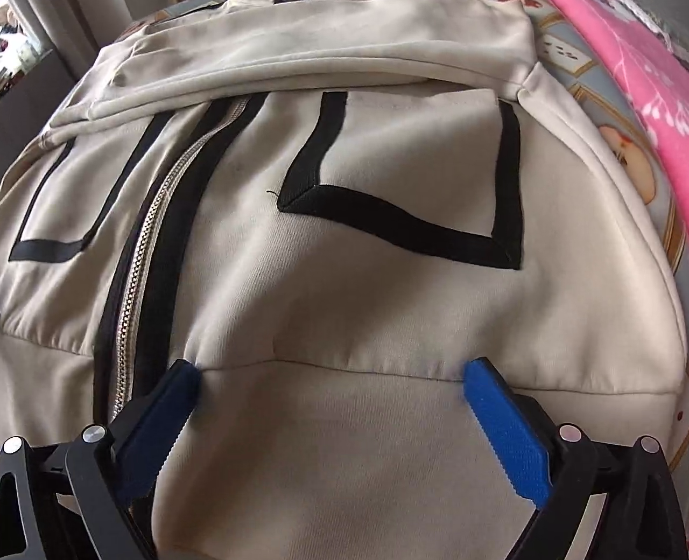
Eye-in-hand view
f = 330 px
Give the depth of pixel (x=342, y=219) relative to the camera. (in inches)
5.4 inches
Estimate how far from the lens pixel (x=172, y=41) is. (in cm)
23.4 centimeters
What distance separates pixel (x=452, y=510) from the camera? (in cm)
10.0 centimeters
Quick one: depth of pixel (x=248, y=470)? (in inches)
4.2 inches
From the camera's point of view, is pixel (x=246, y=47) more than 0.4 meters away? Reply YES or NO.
NO
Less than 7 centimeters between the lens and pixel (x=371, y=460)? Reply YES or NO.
NO
